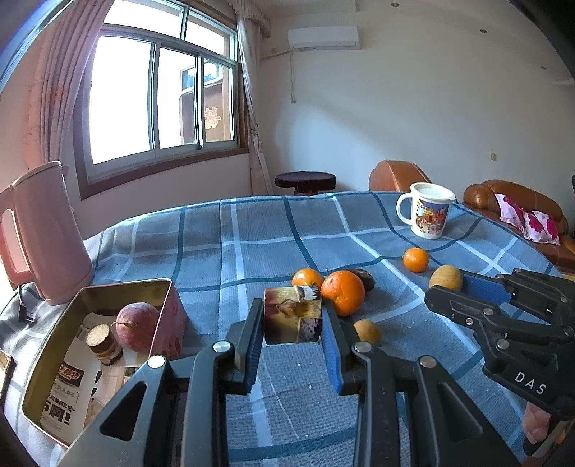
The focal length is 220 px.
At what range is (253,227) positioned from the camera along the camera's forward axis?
0.40 meters

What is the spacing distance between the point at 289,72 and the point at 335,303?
2.77m

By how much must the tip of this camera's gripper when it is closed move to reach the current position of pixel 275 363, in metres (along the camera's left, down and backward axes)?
(0.012, 0.065, -0.042)

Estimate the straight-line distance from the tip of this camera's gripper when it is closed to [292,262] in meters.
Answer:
0.20

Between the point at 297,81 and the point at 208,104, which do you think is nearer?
the point at 208,104

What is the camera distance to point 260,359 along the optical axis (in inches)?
6.91

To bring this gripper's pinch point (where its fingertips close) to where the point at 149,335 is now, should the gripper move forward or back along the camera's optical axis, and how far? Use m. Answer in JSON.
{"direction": "forward", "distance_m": 0.028}

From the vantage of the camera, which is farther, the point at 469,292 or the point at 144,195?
the point at 144,195

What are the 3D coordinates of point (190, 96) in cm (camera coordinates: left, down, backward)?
(83.7, -127.8, -139.9)

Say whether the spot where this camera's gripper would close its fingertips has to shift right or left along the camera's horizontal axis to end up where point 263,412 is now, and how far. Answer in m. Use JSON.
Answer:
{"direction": "left", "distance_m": 0.019}

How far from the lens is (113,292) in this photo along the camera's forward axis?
201 mm

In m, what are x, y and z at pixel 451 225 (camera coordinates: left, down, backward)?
(-0.364, -0.049, -0.396)

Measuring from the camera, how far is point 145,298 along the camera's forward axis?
21.5 cm

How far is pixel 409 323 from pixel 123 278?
40.4 centimetres

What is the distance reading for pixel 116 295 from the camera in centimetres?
20.4

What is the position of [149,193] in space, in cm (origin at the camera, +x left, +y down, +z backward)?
(86.9, -33.7, -114.6)

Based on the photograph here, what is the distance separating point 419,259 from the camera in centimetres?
28.1

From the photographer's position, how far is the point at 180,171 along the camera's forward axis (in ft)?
4.56

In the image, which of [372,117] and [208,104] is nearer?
[208,104]

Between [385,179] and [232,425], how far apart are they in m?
1.62

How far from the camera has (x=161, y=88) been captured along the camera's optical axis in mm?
1085

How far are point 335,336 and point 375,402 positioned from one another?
37 millimetres

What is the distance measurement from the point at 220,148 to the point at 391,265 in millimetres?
2057

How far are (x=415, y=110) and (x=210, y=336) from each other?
9.021ft

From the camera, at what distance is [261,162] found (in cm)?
235.7

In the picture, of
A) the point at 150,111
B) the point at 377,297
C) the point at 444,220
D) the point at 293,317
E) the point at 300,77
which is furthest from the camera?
the point at 300,77

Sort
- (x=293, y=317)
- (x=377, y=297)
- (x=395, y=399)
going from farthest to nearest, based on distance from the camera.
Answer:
(x=377, y=297)
(x=293, y=317)
(x=395, y=399)
